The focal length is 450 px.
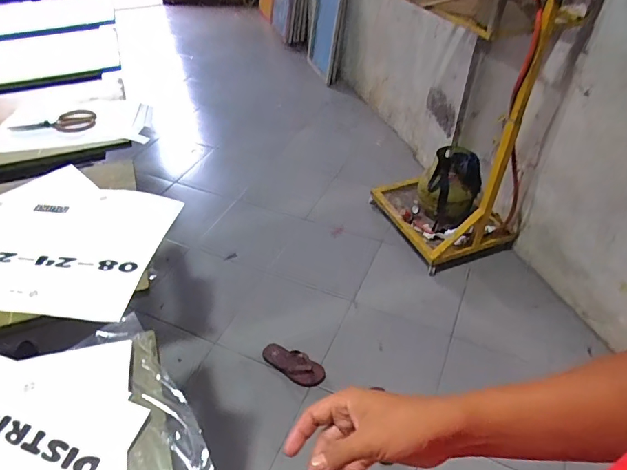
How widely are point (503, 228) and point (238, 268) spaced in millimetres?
1168

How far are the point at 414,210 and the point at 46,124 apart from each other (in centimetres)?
146.2

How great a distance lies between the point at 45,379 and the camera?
565mm

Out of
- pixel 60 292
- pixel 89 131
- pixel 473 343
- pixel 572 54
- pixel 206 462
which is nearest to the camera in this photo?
pixel 206 462

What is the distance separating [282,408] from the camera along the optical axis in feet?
5.268

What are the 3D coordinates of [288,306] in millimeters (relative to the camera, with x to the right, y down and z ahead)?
(-97, 277, 1754)

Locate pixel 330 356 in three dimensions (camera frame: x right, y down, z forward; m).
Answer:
(0.060, 0.450, 1.692)

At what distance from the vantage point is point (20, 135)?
3.399ft

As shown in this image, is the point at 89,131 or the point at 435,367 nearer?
the point at 89,131

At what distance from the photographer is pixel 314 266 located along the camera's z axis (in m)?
2.081

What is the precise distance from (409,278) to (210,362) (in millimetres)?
853

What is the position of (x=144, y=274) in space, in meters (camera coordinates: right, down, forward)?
(-0.273, 0.063, 0.723)

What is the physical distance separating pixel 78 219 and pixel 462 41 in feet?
5.540

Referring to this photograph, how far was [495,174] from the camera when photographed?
5.626 feet

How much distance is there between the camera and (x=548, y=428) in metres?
0.379

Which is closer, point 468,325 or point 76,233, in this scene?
point 76,233

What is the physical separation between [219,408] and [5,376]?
1.098 m

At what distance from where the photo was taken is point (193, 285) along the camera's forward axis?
1.828 m

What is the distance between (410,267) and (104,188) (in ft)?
4.485

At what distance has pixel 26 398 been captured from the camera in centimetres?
54.9

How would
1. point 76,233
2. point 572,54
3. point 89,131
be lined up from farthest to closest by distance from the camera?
point 572,54 → point 89,131 → point 76,233

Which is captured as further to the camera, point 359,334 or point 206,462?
point 359,334

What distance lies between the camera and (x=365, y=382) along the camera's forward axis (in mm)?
1718
